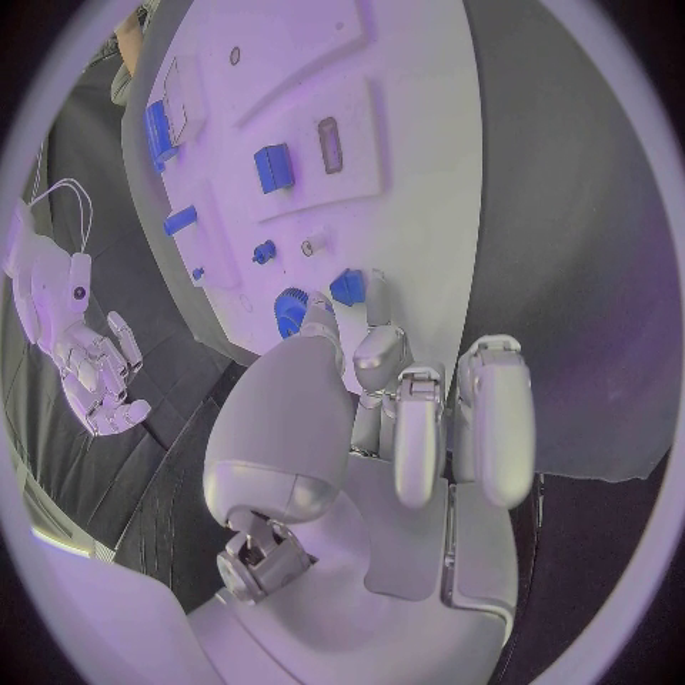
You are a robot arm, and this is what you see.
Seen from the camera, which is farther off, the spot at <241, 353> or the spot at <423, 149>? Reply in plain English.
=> Of the spot at <241, 353> and the spot at <423, 149>, the more distant from the viewpoint is the spot at <241, 353>.
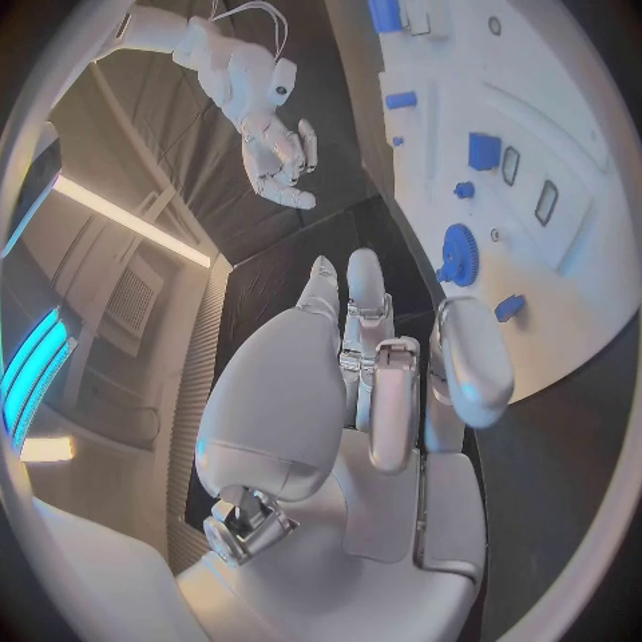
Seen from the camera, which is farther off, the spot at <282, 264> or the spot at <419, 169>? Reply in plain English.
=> Of the spot at <282, 264> and the spot at <419, 169>, the more distant from the viewpoint is the spot at <282, 264>.
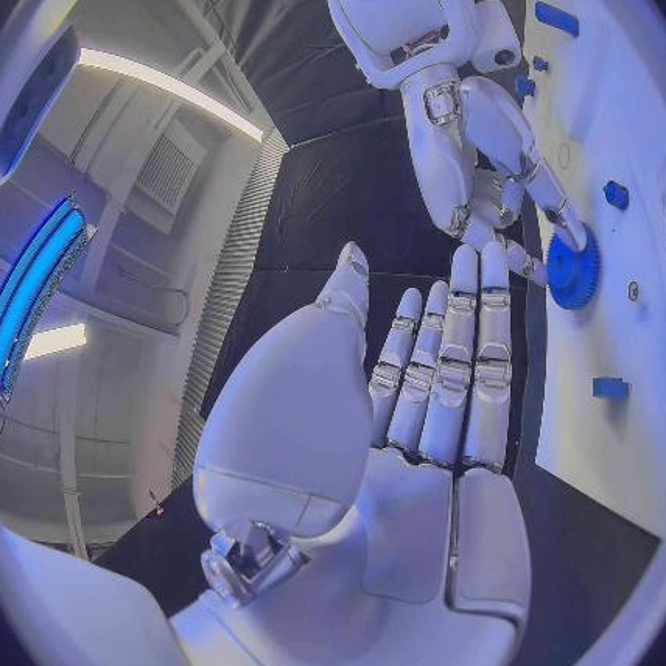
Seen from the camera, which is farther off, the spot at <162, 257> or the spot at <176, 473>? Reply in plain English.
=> Of the spot at <162, 257> and the spot at <176, 473>, the more distant from the viewpoint is the spot at <162, 257>.
